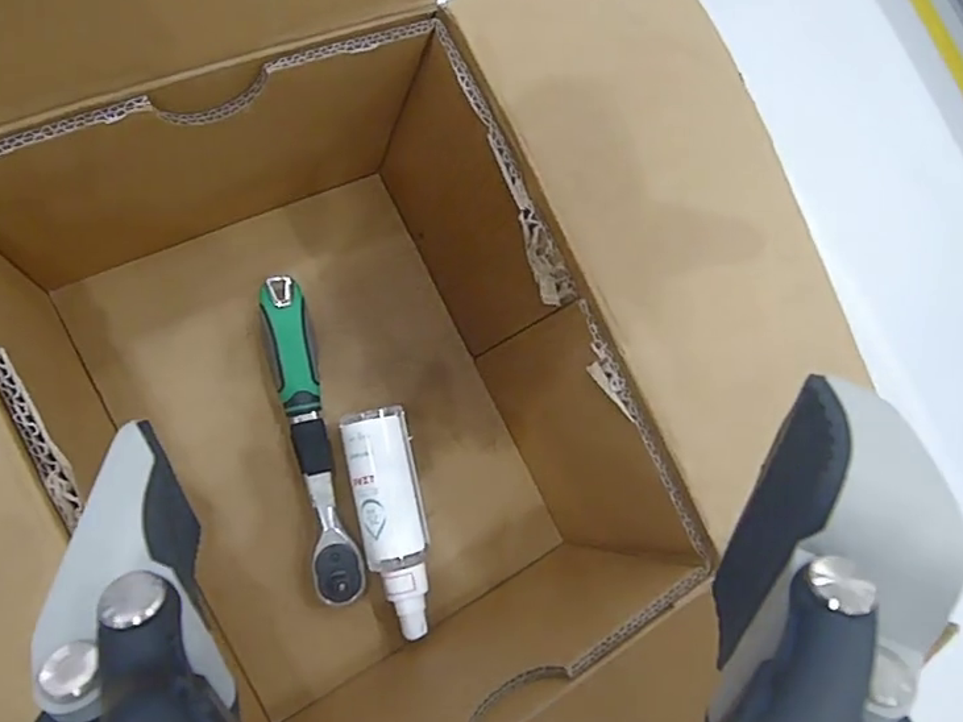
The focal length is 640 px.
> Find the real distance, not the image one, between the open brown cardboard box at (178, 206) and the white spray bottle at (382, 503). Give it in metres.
0.200
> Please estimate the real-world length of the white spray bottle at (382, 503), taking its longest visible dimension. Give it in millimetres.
134
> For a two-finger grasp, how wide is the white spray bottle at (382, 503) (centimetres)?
3.7
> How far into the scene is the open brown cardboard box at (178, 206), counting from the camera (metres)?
0.345
